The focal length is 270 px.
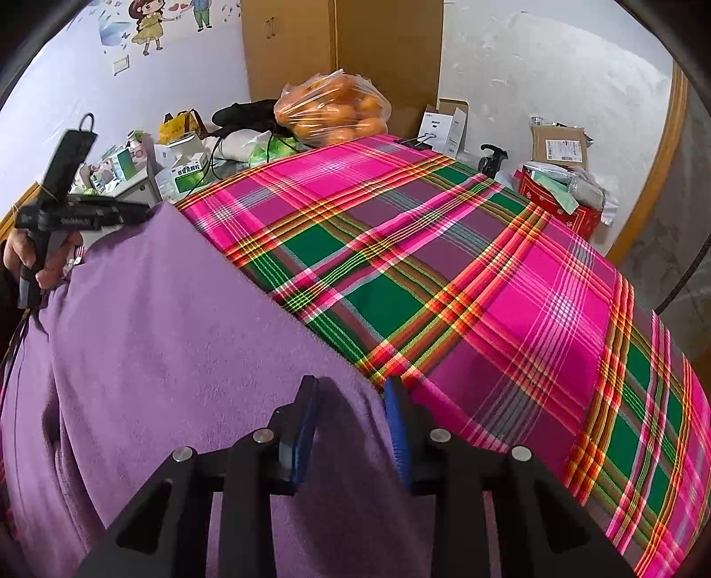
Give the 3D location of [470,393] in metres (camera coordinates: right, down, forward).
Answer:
(0.062, 0.043, 0.129)

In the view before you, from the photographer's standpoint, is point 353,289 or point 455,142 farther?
point 455,142

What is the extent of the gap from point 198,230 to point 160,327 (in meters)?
0.117

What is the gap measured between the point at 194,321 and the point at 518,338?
20.1 cm

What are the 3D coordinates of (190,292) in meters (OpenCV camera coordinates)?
(-0.109, -0.013, 0.161)

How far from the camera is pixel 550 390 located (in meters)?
0.126

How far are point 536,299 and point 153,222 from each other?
35.7cm

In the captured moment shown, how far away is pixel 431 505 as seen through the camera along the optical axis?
91mm

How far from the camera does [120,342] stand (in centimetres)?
13.6

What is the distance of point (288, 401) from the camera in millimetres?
121

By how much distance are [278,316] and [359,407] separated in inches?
2.69

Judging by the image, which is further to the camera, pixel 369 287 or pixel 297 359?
pixel 369 287

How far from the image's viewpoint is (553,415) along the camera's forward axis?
0.117 meters

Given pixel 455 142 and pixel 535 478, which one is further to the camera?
pixel 455 142

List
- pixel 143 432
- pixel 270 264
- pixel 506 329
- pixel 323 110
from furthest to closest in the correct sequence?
1. pixel 323 110
2. pixel 270 264
3. pixel 506 329
4. pixel 143 432

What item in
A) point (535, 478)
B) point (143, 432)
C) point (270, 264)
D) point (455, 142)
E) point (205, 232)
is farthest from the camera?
point (455, 142)

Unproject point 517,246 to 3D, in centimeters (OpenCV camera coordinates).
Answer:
(14.3, -5.6, 20.0)

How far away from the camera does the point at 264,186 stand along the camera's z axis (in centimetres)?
26.2

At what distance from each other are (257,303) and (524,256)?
0.208 meters

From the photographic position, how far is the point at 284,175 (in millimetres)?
278

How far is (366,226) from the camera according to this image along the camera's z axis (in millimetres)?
212

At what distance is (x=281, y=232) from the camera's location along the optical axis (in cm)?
21.0

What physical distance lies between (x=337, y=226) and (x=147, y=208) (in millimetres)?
229
